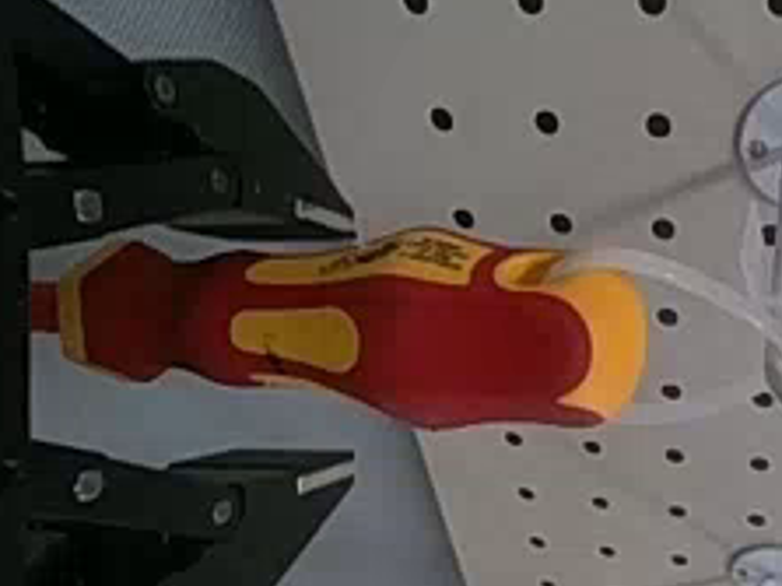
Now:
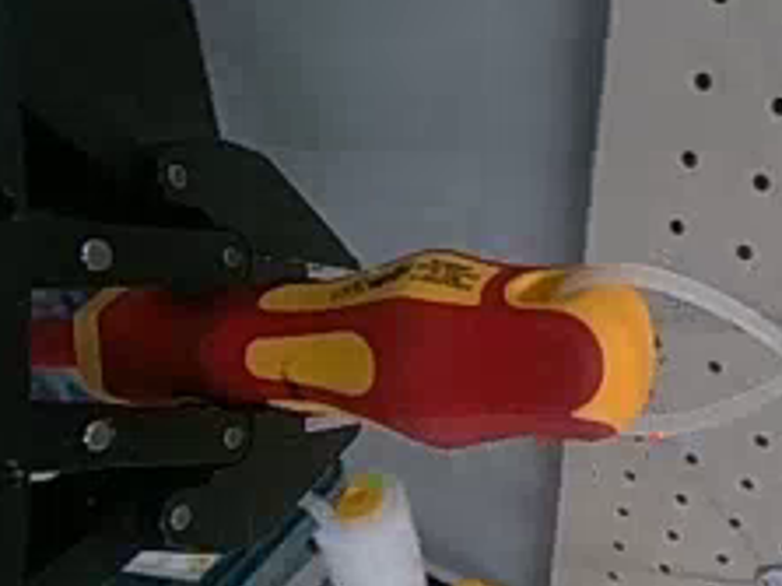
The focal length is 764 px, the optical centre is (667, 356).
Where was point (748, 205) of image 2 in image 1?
[525, 43]
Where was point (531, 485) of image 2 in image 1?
[428, 543]
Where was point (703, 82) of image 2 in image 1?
out of view
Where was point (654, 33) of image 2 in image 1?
out of view
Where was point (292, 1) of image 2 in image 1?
out of view
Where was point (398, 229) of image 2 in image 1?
hidden
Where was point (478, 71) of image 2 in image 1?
out of view
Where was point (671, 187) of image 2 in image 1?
[409, 57]
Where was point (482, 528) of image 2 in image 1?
out of view
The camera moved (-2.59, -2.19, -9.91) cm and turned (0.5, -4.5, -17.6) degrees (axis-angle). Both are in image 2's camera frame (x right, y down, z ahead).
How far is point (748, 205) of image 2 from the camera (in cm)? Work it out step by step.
Match in image 1: (525, 43)
Lens distortion: small
Corrected for the turn = (525, 43) rotated by (-0.5, 4.5, 17.6) degrees = (685, 34)
Parallax in y = 34 − 205 = -171 px
Pixels from centre = 34 − 356 = -322 px
Depth = (focal length × move down − pixels from centre × move ahead) / parallax = (764 × (-2.19) − (-322) × (-9.91)) / (-171) = (-1673.16 − 3191.02) / (-171) = -4864.18 / (-171) = 28.4 cm
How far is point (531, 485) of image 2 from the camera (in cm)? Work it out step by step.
Match in image 1: (428, 543)
Lens distortion: small
Corrected for the turn = (428, 543) rotated by (-0.5, 4.5, 17.6) degrees = (446, 475)
Parallax in x = 446 − 531 = -85 px
Pixels from centre = 446 − 667 = -221 px
Depth = (focal length × move right − pixels from centre × move ahead) / parallax = (764 × (-2.59) − (-221) × (-9.91)) / (-85) = (-1978.76 − 2190.11) / (-85) = -4168.87 / (-85) = 49.0 cm
